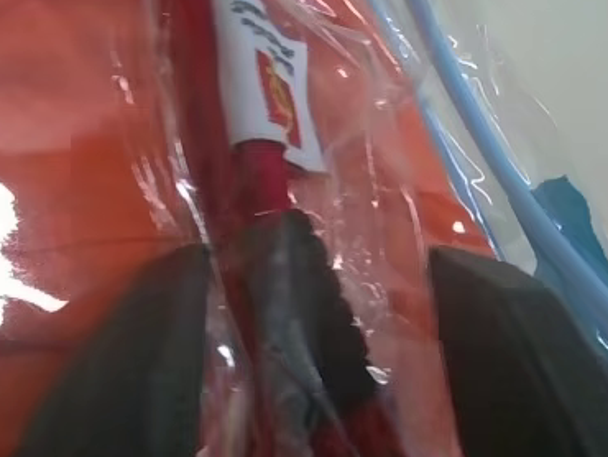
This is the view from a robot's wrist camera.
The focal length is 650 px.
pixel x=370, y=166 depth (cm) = 12
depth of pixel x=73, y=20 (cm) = 11
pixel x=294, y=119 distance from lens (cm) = 11
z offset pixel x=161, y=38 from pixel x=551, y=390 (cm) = 4
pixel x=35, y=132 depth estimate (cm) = 11
